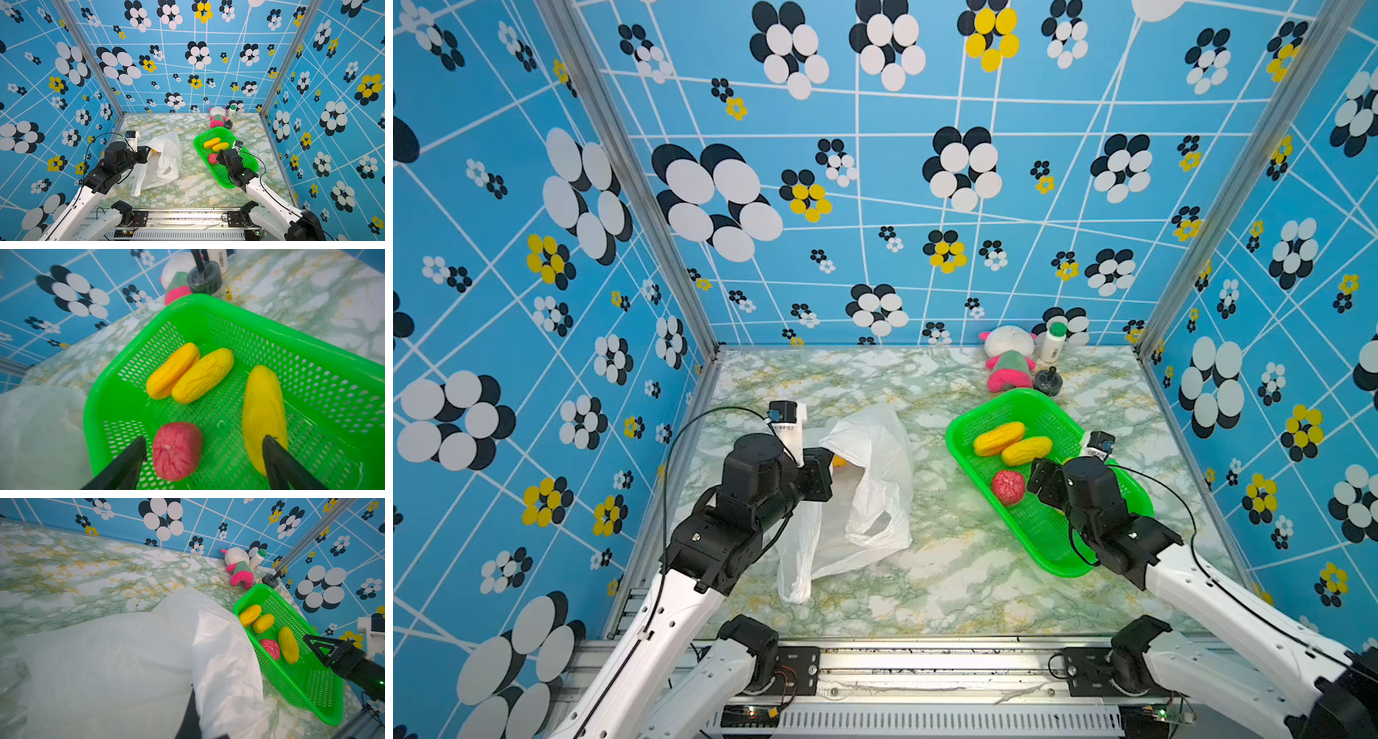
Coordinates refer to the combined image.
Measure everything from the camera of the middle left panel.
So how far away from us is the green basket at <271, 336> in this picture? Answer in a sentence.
The depth at the green basket at <271, 336> is 161 millimetres.
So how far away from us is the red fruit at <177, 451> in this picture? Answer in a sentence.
The depth at the red fruit at <177, 451> is 162 millimetres.
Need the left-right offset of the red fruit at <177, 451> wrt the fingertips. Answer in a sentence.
Relative to the jaws, the side-to-side position of the red fruit at <177, 451> is 30 millimetres left.
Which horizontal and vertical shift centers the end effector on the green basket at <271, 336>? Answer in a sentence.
To point right at the green basket at <271, 336>, I need to shift 83 millimetres right and 44 millimetres up.
